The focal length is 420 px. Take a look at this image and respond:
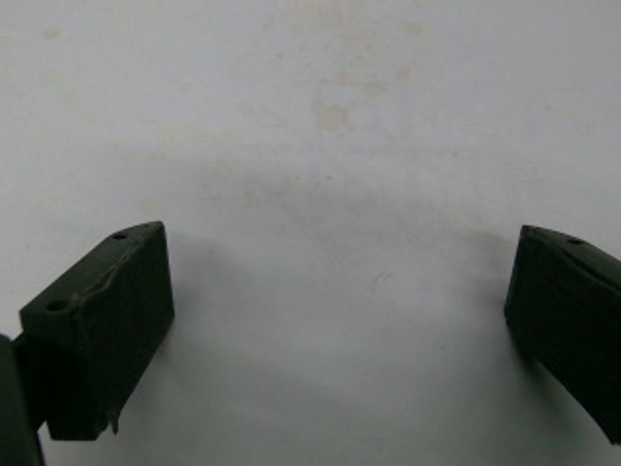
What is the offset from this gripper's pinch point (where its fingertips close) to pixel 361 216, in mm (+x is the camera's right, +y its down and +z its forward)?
(7, -13, 6)

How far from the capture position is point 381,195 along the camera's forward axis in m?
0.121

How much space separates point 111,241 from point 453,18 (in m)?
0.143

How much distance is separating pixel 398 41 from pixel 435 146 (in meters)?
0.046

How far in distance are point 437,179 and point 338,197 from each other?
0.030 metres

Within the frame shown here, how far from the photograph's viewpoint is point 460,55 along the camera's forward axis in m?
0.147

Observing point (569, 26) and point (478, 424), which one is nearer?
point (478, 424)

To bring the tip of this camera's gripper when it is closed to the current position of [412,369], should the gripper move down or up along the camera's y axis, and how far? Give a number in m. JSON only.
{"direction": "down", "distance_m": 0.024}

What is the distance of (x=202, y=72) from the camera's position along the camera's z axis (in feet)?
0.455

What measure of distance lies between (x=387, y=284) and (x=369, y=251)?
1.0 centimetres

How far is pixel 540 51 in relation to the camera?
15.0cm

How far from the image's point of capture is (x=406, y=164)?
4.97 inches

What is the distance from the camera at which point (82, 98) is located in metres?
0.132

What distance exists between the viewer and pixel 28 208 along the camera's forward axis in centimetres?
11.5

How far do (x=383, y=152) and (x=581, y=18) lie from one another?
0.333ft

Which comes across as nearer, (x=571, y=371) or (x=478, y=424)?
(x=571, y=371)

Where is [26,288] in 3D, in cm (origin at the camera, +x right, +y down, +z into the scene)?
(-7.3, 1.4, 10.5)

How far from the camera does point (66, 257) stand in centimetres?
10.9

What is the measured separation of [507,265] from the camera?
114 millimetres

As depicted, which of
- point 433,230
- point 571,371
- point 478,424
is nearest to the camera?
point 571,371

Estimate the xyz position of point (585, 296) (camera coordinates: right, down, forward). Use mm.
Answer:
(47, 11, 73)

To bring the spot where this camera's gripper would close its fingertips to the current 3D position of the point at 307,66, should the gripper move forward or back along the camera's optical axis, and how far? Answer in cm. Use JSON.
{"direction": "forward", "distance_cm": 2.9}

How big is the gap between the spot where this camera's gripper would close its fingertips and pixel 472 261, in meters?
0.037

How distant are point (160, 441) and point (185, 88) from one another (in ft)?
0.338

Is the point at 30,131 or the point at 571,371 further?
the point at 30,131

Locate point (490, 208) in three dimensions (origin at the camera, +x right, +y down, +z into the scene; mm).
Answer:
(51, -7, 121)

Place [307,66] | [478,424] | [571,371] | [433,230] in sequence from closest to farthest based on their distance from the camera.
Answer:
[571,371], [478,424], [433,230], [307,66]
